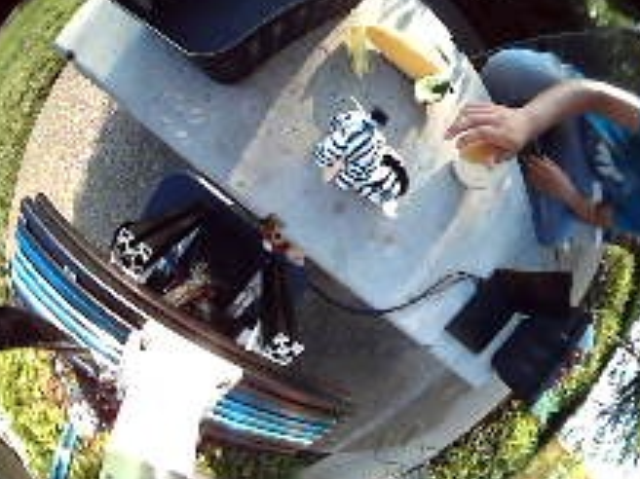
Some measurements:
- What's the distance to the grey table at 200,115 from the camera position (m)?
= 0.306
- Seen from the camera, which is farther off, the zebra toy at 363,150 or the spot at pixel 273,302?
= spot at pixel 273,302
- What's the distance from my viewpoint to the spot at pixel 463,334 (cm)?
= 60.2
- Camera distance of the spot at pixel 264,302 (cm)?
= 41.0
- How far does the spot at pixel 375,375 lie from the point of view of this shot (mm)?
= 1284
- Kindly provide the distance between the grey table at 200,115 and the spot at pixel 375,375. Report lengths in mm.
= 1579
